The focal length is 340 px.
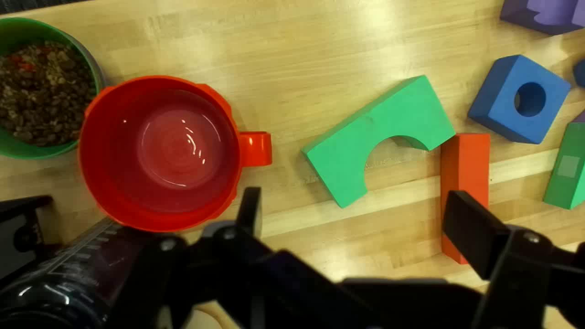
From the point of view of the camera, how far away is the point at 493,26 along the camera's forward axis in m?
0.391

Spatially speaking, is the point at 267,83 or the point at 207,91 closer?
the point at 207,91

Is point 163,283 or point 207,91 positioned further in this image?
point 207,91

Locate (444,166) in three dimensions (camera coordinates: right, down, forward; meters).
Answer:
(0.180, 0.002, 0.399)

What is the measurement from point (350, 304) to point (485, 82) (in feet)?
1.326

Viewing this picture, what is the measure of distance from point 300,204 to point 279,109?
0.372 ft

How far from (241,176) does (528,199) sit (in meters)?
0.361

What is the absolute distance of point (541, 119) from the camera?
1.226ft

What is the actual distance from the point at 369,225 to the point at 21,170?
0.386m

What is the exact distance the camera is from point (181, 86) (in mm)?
309

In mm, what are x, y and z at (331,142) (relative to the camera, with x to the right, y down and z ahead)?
(40, -23, 352)

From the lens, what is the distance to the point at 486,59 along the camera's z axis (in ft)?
1.298

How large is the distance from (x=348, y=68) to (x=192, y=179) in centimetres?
21.2

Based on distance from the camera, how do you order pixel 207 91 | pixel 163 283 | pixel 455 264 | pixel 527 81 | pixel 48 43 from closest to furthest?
pixel 163 283 < pixel 207 91 < pixel 48 43 < pixel 527 81 < pixel 455 264

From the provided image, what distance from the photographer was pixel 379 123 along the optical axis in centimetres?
35.4

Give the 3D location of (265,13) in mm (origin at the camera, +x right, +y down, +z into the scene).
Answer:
(-30, -162, 357)

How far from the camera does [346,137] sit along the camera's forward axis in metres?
0.353

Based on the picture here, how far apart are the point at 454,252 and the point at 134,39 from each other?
1.400 feet

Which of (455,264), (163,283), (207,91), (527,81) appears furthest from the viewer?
(455,264)

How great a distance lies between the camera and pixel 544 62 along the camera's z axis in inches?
15.94

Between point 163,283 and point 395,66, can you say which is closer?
point 163,283

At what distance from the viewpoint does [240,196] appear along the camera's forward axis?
38.4cm

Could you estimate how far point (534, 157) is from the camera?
1.376 ft
